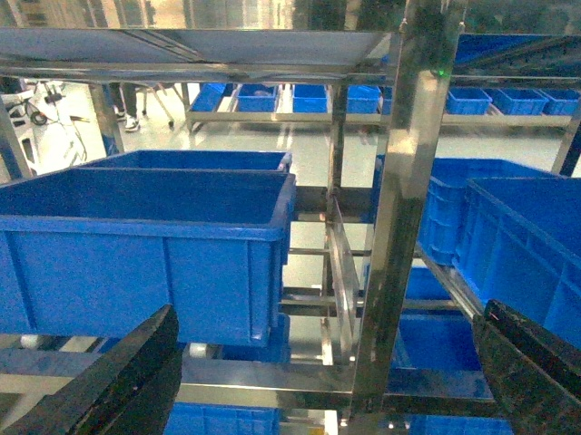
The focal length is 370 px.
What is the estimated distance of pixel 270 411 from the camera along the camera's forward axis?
27.51 inches

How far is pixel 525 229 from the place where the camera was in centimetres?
46.1

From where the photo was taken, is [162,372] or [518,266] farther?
[518,266]

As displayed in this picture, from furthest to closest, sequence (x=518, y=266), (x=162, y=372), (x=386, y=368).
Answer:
(x=518, y=266) > (x=386, y=368) > (x=162, y=372)

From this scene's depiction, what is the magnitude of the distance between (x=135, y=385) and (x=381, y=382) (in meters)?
0.385

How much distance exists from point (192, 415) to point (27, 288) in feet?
1.296

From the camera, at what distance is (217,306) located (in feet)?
1.525

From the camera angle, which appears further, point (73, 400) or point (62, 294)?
point (62, 294)

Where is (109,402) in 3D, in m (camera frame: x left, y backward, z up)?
(0.035, -0.069, -0.033)

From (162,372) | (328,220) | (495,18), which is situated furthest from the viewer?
(328,220)

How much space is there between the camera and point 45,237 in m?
0.444

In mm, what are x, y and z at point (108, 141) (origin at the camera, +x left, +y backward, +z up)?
(537, -1034, 243)

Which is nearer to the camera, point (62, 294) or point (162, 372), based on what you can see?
point (162, 372)

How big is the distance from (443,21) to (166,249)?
361 millimetres

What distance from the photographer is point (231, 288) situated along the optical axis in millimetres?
453

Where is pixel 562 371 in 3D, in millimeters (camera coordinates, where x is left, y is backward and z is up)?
(-53, -73, -29)

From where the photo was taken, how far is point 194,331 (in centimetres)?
48.2

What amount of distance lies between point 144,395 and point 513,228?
0.522m

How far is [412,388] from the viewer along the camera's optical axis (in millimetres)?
438

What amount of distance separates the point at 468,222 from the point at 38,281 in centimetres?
65.0

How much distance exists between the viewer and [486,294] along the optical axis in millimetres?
570

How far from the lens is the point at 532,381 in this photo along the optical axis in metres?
0.080

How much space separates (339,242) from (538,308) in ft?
1.408
